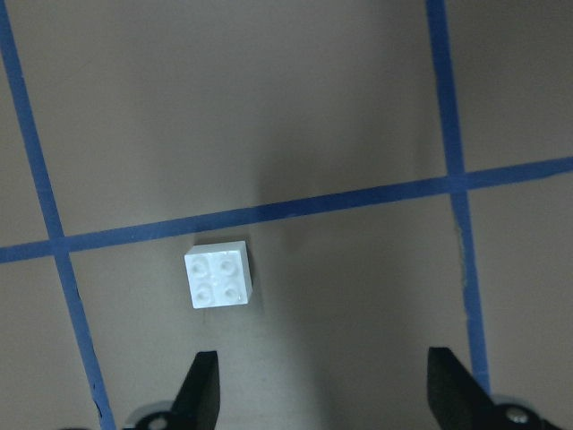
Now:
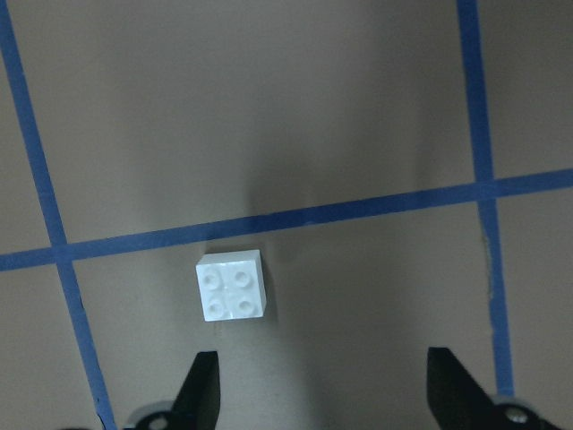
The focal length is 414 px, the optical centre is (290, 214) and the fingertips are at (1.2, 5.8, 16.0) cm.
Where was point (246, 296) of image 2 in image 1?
[231, 284]
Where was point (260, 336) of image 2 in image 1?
[246, 323]
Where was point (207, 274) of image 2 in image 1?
[195, 263]
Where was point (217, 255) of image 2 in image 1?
[205, 246]
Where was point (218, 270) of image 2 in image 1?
[206, 259]
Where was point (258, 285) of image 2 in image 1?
[243, 273]
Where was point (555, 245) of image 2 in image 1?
[523, 235]
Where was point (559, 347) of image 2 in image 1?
[530, 333]
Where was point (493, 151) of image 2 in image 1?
[463, 146]
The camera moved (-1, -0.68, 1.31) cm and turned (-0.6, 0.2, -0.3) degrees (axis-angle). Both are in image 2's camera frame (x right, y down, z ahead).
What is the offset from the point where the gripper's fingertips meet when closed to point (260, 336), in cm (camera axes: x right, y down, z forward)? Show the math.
Match in image 1: (246, 323)
Lens distortion: small
Without the rotation = (246, 323) rotated by (0.6, -0.2, 0.3) degrees = (244, 318)
Shift in y = 318 - 336 = -18 px
Pixels from centre = 318 - 214 = 104 px
Depth = (focal length * move down - pixels from centre * move ahead) / shift = (414 * (-0.68) - 104 * 1.31) / (-18) = (-281.52 - 136.24) / (-18) = -417.76 / (-18) = 23.2 cm
Right of the camera = (x - centre x) * depth / focal length = (260 - 290) * 23.2 / 414 = -1.7 cm
Down from the camera = (y - centre y) * depth / focal length = (336 - 214) * 23.2 / 414 = 6.8 cm
From the fingertips = (right, down, depth) - fingertips = (-1.7, 6.8, 23.2) - (1.2, 5.8, 16.0) = (-2.9, 1.0, 7.2) cm
Between the fingers? no
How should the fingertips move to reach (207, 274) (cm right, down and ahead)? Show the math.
Match in image 1: (195, 263)
Lens distortion: small
Without the rotation = (195, 263) rotated by (0.6, -0.2, 0.3) degrees = (193, 258)
Shift in y = 258 - 274 = -16 px
Pixels from centre = 258 - 214 = 44 px
Depth = (focal length * move down - pixels from centre * move ahead) / shift = (414 * (-0.68) - 44 * 1.31) / (-16) = (-281.52 - 57.64) / (-16) = -339.16 / (-16) = 21.2 cm
Right of the camera = (x - centre x) * depth / focal length = (207 - 290) * 21.2 / 414 = -4.3 cm
Down from the camera = (y - centre y) * depth / focal length = (274 - 214) * 21.2 / 414 = 3.1 cm
From the fingertips = (right, down, depth) - fingertips = (-4.3, 3.1, 21.2) - (1.2, 5.8, 16.0) = (-5.5, -2.7, 5.2) cm
Between the fingers? no
